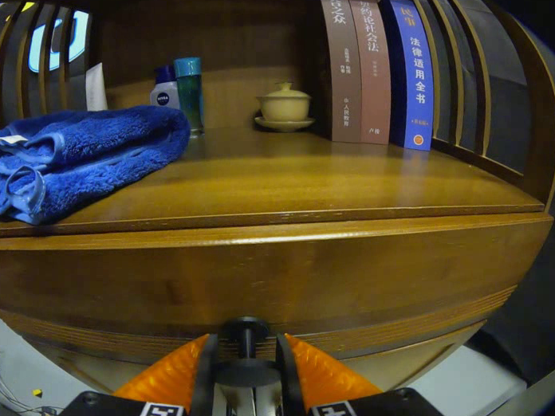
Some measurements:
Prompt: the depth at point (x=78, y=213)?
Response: 11.5 centimetres

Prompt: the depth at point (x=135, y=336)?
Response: 12.0 centimetres

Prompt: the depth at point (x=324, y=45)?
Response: 25.6 centimetres

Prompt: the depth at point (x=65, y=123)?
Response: 15.3 centimetres

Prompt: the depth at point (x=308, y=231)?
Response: 10.8 centimetres

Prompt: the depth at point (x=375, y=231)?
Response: 10.8 centimetres

